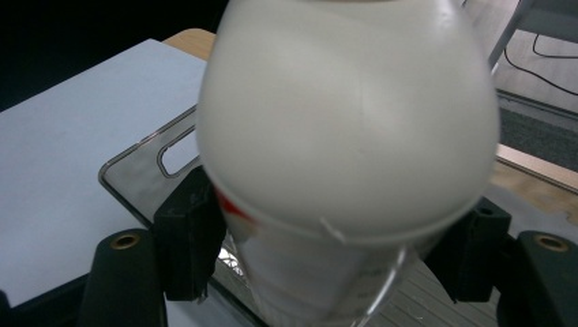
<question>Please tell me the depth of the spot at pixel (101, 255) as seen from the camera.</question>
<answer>around 62 mm</answer>
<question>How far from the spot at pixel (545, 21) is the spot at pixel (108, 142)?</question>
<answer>around 1588 mm</answer>
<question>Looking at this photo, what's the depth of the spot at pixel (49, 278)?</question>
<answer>around 206 mm</answer>
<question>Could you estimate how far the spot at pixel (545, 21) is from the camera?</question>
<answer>around 1173 mm</answer>
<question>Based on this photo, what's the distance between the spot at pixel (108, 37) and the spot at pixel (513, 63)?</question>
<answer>around 1870 mm</answer>
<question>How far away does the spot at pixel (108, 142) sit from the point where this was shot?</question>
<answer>around 291 mm</answer>
